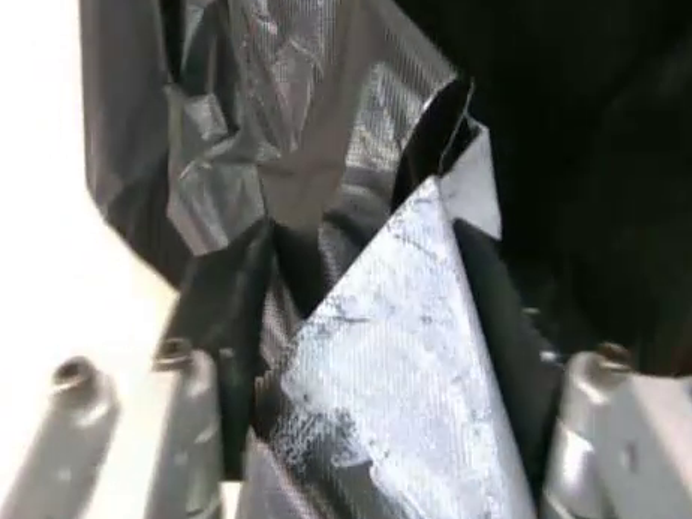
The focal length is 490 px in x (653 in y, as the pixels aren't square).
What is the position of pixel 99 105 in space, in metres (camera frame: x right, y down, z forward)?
(-0.093, -0.044, 0.177)

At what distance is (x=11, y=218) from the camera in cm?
21.0

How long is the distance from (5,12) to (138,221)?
86 mm

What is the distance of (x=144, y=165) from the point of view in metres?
0.181

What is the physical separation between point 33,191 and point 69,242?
0.075 ft

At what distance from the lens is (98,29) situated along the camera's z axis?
0.169 meters

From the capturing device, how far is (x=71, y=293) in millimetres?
228

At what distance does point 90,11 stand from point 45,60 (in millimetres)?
46

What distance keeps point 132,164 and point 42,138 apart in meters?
0.058

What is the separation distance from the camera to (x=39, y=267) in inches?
8.67

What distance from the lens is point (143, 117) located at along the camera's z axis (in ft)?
0.579

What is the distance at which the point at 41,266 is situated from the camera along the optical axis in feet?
0.722

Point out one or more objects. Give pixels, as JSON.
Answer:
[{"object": "garbage bag", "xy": [406, 342]}]

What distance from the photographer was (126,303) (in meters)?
0.237

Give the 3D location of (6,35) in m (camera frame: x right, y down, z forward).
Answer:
(-0.140, -0.070, 0.190)
